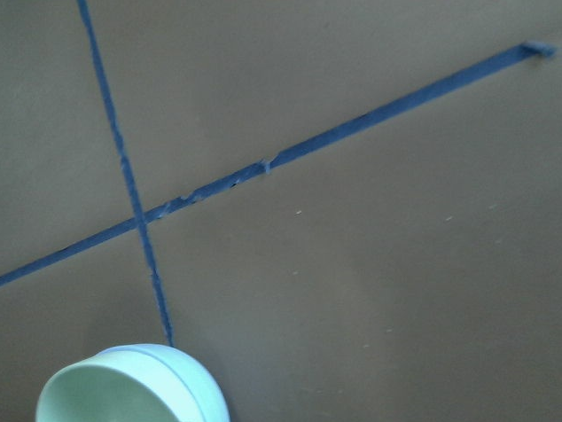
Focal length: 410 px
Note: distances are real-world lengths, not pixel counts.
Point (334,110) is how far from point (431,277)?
Roughly 13.2 centimetres
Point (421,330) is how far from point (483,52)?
Roughly 18.1 centimetres
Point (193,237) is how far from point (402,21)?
Roughly 22.2 centimetres
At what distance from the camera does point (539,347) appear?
Roughly 24.4 centimetres
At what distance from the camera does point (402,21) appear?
Roughly 27.3 centimetres
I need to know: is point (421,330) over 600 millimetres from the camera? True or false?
False
